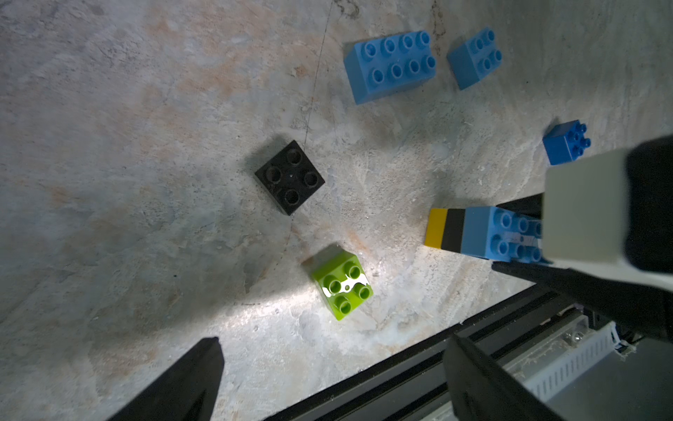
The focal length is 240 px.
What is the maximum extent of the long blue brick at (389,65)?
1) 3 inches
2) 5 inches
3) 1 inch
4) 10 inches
1

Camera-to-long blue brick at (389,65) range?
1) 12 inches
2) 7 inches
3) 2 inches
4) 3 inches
2

